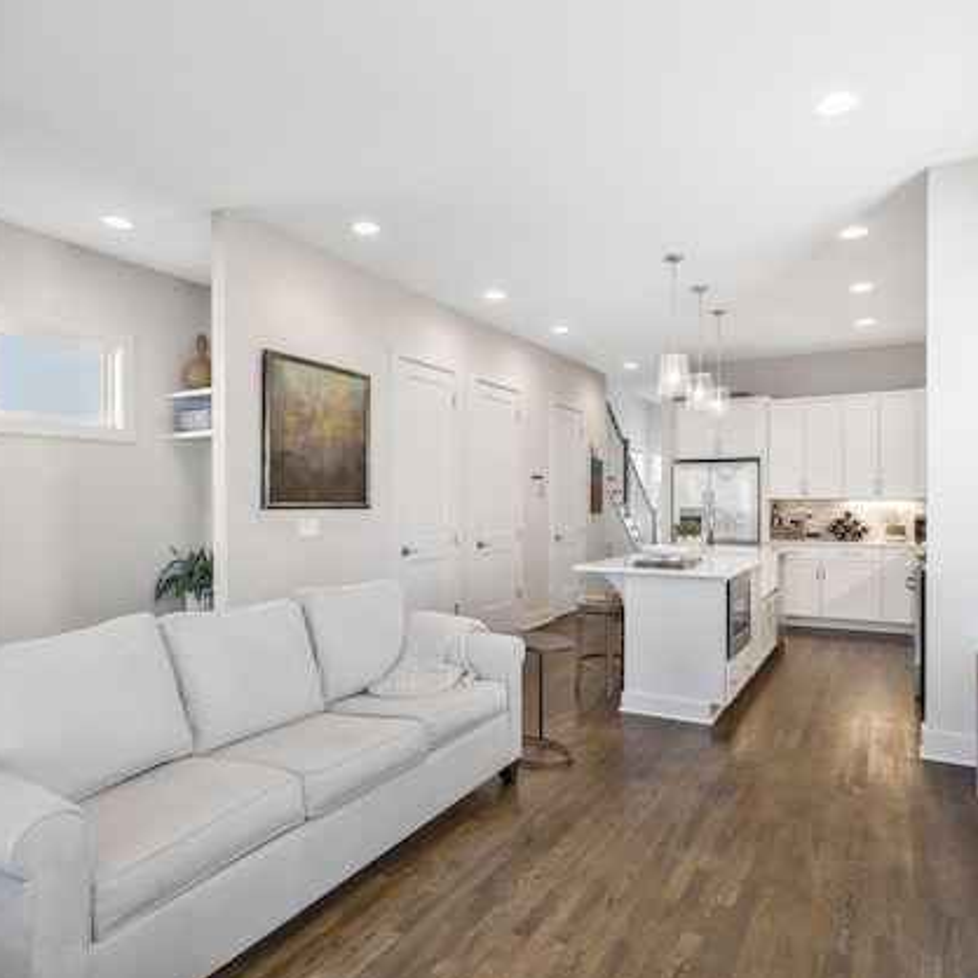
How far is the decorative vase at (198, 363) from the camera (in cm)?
492.0
